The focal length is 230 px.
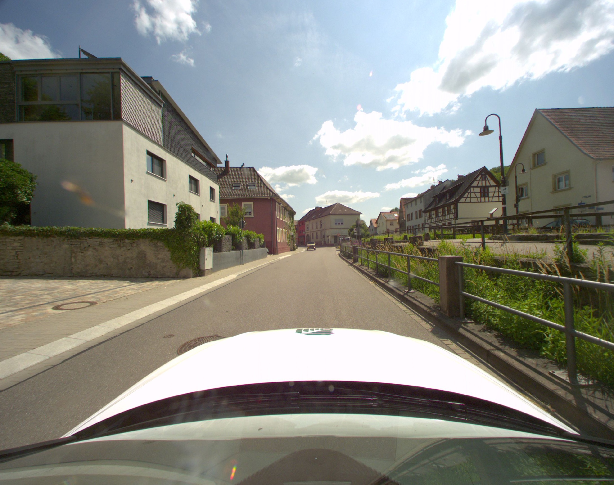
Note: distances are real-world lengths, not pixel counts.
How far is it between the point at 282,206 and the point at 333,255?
548 inches

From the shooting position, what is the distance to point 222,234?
1294cm

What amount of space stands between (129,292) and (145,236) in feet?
10.9

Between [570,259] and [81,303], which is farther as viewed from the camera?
[81,303]

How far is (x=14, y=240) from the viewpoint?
840 centimetres

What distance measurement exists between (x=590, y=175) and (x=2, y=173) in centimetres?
3378

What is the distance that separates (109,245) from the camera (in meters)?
9.20

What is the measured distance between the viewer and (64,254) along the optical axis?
28.9 ft

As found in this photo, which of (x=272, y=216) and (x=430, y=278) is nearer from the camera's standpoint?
(x=430, y=278)

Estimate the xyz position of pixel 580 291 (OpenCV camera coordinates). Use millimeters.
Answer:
(4144, 769, 3544)

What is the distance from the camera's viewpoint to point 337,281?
342 inches

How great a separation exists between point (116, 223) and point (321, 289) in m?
11.0

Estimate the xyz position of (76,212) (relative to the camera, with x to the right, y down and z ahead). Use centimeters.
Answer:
(-1152, -138, 1130)

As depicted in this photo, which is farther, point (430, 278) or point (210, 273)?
point (210, 273)

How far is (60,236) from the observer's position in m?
8.75

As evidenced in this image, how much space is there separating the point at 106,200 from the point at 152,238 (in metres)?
4.35

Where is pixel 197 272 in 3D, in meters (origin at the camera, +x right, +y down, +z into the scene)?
(-4.97, 1.35, 10.07)

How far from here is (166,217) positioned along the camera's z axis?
48.6 ft

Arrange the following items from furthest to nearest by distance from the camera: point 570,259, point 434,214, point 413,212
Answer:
point 413,212 → point 434,214 → point 570,259

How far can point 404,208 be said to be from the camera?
61898 mm

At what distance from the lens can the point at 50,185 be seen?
11.3 meters

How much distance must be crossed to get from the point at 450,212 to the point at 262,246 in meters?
31.5

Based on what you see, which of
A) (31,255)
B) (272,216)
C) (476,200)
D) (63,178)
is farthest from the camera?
(476,200)
